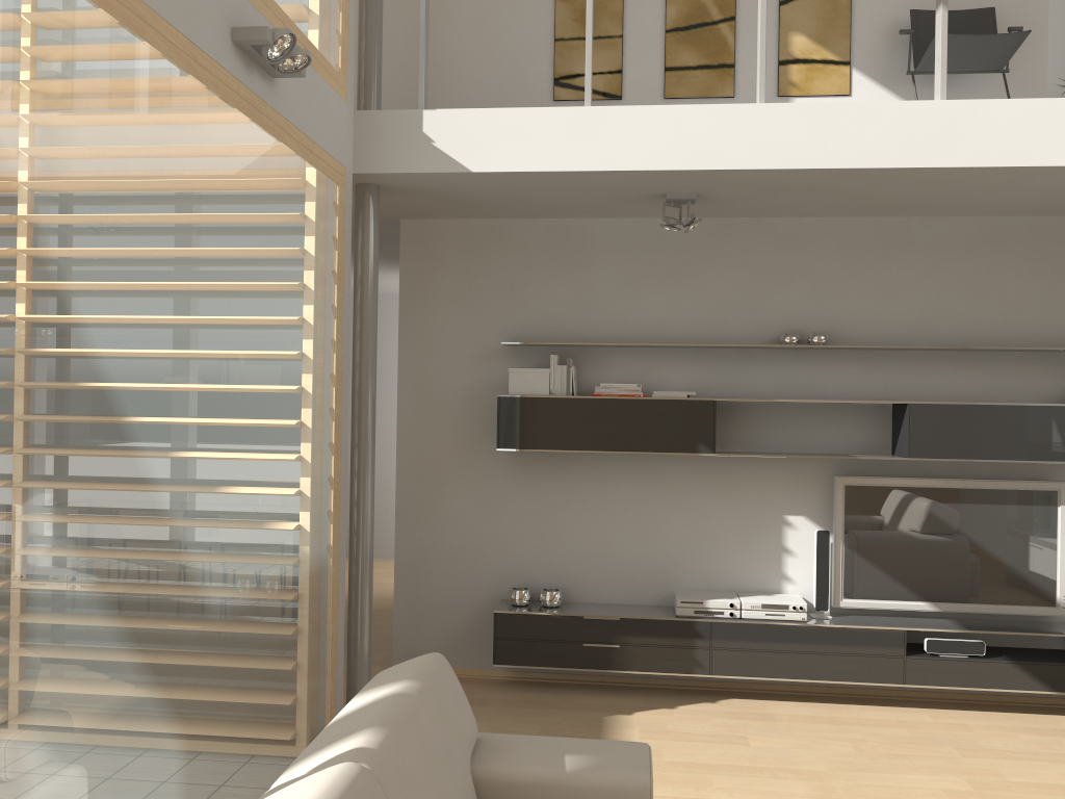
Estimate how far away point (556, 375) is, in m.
5.25
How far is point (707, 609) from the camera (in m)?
5.12
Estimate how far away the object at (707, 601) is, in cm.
514.9
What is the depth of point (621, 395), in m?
5.18
